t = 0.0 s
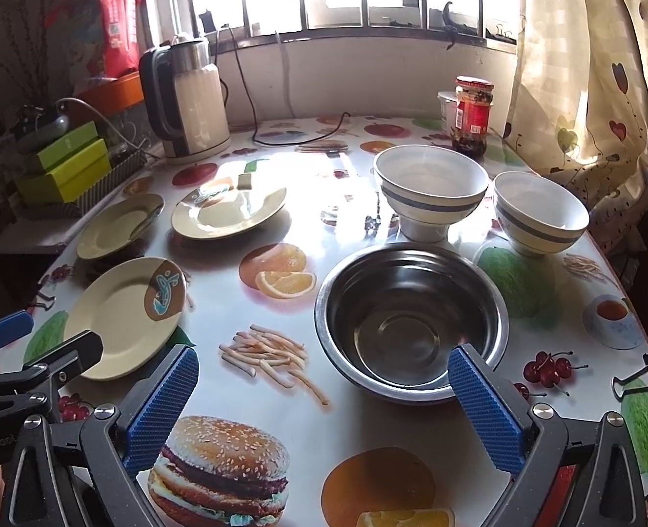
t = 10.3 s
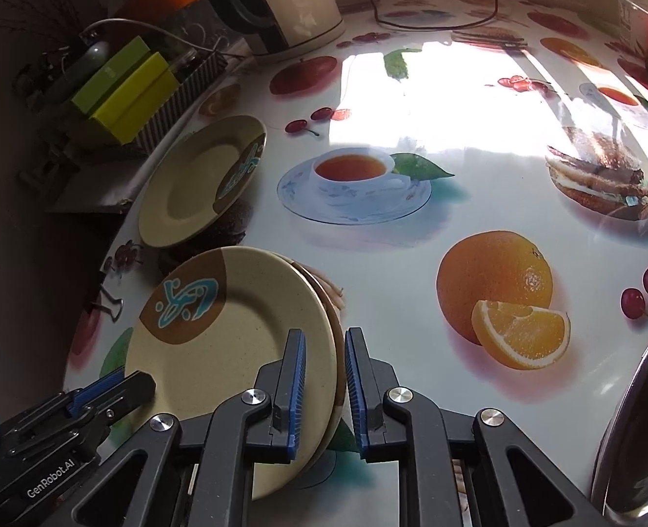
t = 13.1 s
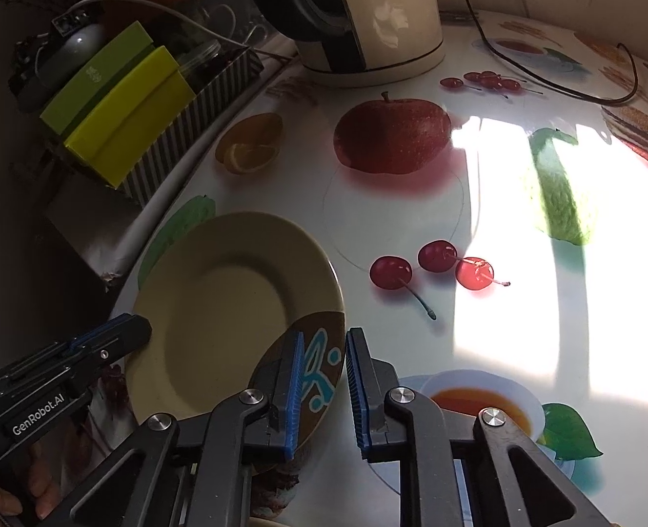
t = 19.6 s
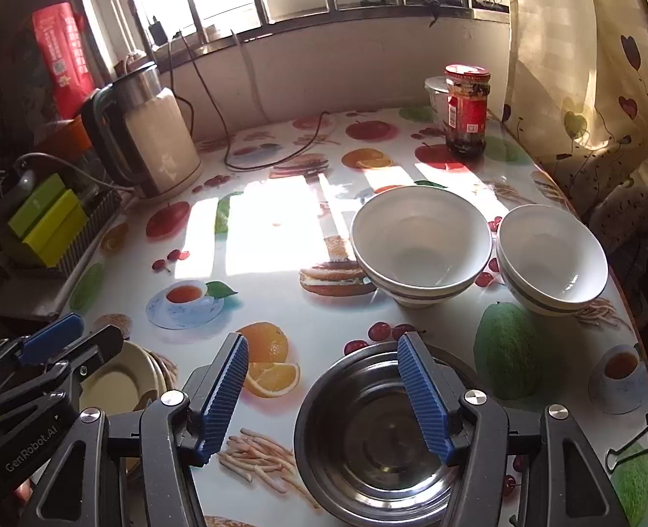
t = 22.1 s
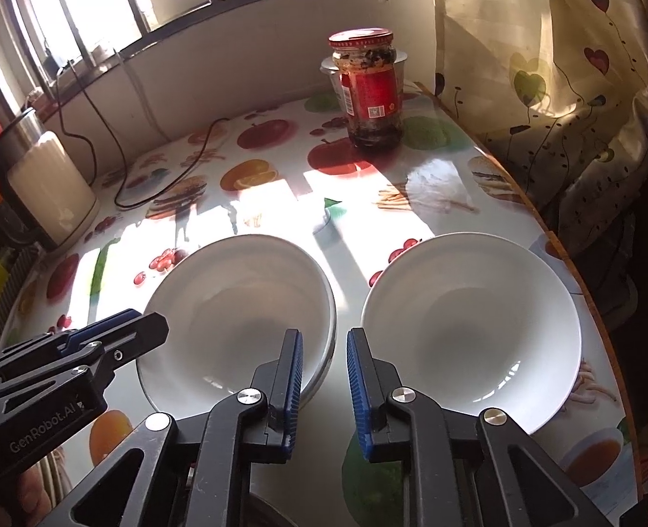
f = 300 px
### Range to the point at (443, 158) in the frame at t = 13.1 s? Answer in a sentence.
It's roughly 0.166 meters from the lens.

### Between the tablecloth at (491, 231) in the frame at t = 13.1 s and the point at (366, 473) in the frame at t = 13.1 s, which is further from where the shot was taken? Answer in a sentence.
The more distant is the tablecloth at (491, 231) in the frame at t = 13.1 s.

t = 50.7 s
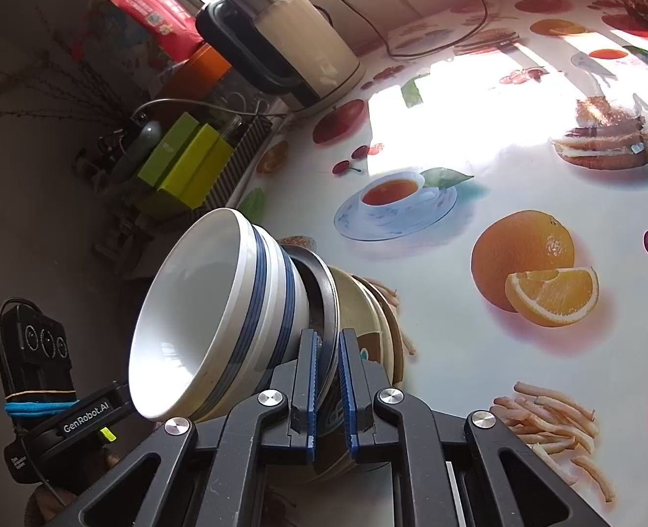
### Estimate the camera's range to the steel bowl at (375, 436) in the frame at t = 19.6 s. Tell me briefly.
Roughly 0.191 meters from the viewpoint.

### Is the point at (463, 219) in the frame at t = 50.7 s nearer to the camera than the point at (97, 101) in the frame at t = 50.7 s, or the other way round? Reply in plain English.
Closer: the point at (463, 219) in the frame at t = 50.7 s

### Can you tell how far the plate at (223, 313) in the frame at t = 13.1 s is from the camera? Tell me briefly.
Roughly 0.161 meters from the viewpoint.

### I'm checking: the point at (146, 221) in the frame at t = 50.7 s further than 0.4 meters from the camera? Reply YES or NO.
YES

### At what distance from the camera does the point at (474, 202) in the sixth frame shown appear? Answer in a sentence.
The depth is 0.183 meters.

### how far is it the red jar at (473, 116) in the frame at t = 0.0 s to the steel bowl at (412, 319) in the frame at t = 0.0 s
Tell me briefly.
~0.387 meters

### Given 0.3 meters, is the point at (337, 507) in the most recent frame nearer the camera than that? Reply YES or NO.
YES

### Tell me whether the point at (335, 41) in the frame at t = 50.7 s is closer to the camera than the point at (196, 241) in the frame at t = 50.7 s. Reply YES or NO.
NO

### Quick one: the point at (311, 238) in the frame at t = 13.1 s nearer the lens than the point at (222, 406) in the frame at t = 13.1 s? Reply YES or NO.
NO

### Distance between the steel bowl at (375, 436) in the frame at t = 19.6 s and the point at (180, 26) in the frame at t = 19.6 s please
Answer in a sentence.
It comes to 0.794 meters.

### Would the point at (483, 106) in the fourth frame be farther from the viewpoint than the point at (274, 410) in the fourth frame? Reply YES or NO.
YES

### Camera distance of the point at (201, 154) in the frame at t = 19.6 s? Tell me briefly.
0.585 meters or so.

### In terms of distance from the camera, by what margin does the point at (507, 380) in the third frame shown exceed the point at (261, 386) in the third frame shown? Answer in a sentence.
Depth difference is 0.022 meters.

